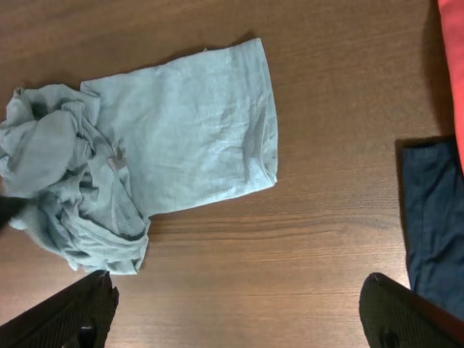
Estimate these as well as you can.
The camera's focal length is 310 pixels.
Which way should I jog the tool to line it up with the pale blue-green soft cloth T-shirt @ (133, 149), left or right?
[A] right
[B] left
-> B
Does the TCP fall short of the pale blue-green soft cloth T-shirt @ (133, 149) after 40 cm along its heading?
[A] No
[B] Yes
-> A
How much farther forward along the tool axis is the navy cloth garment @ (455, 276) than the fingertips?
[A] 26.8 cm
[B] 11.4 cm
[C] 17.5 cm
-> C
Which way to the navy cloth garment @ (455, 276) from the tool tip, left or right?
[A] left
[B] right
-> B
